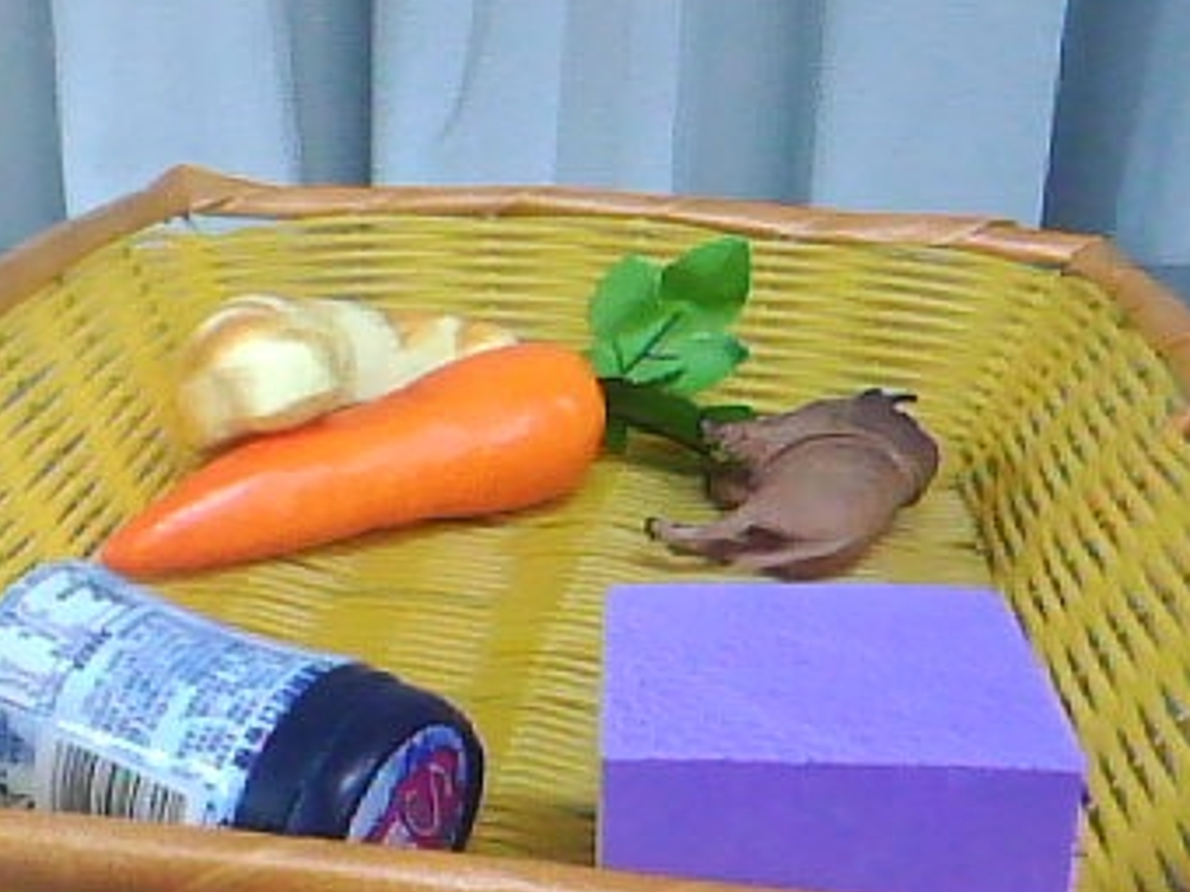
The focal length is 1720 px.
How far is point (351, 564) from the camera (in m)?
0.424
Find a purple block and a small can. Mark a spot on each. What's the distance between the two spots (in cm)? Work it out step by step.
Purple block: at (845, 739), depth ≈ 22.3 cm
Small can: at (96, 697), depth ≈ 26.8 cm
Difference across the image ≈ 10.4 cm
Depth difference = 26.8 - 22.3 = 4.5 cm
Total distance = sqrt(difference across the image^2 + depth difference^2) = sqrt(10.4^2 + 4.5^2) = 11.3 cm
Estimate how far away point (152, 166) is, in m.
0.745
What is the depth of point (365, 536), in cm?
43.8
